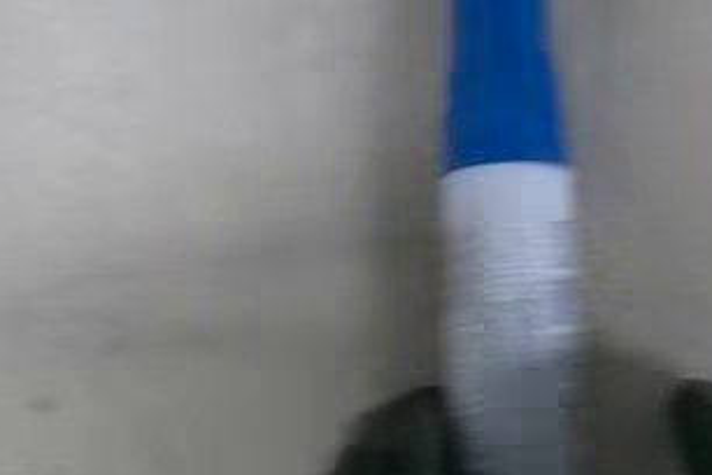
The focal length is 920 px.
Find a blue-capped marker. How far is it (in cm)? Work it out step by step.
Location: (508, 289)
Edge pixels: (445, 385), (582, 380)
Span in pixels = √((582 - 445)² + (385 - 380)²) = 137 px
True span ≈ 1.3 cm
Distance from the camera = focal length · true span / span in pixels = 920 · 1.3 / 137 = 8.7 cm
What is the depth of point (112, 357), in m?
0.096
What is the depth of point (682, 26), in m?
0.096
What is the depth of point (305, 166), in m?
0.097
